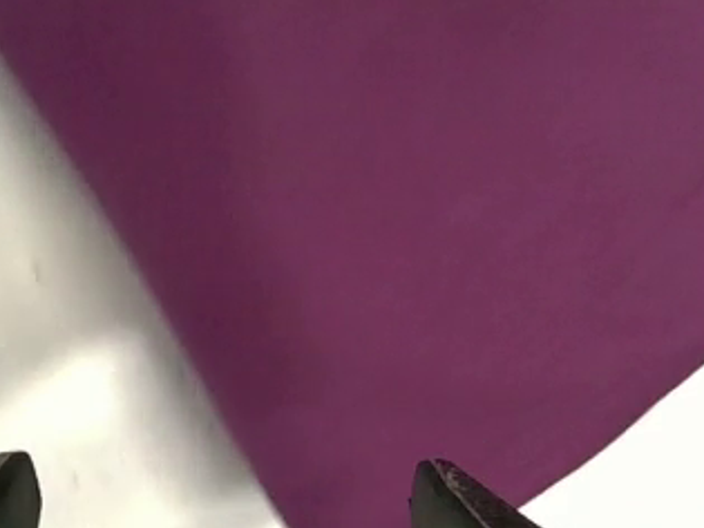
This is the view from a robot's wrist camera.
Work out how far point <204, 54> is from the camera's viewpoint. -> about 7.5 inches
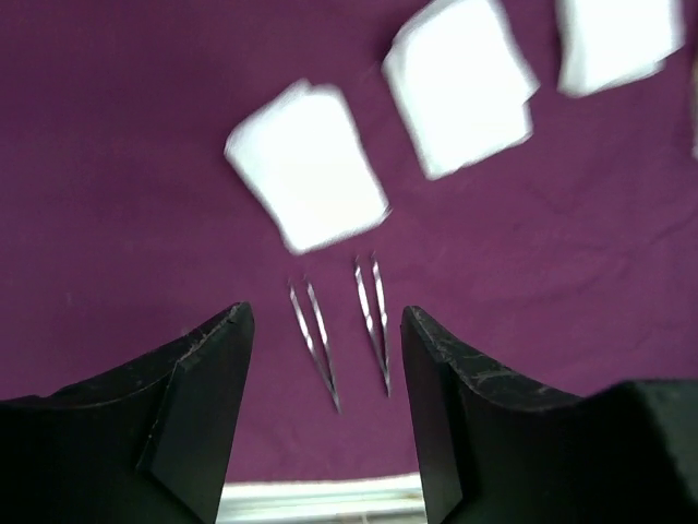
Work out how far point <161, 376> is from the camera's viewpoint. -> about 3.3 inches
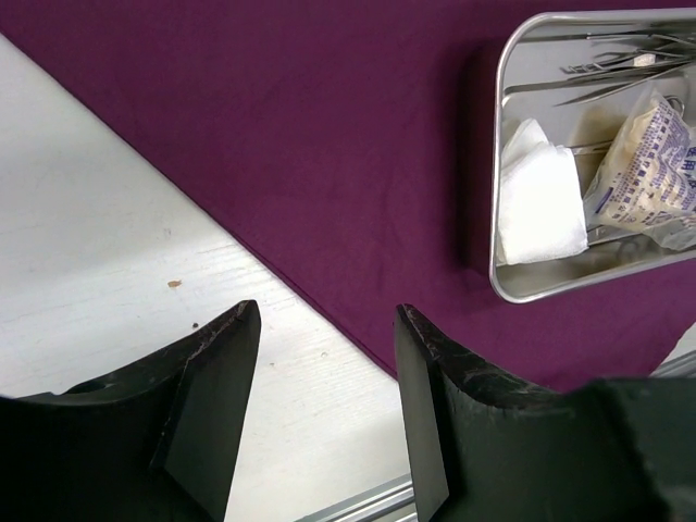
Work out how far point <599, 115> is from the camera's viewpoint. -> about 11.4 inches
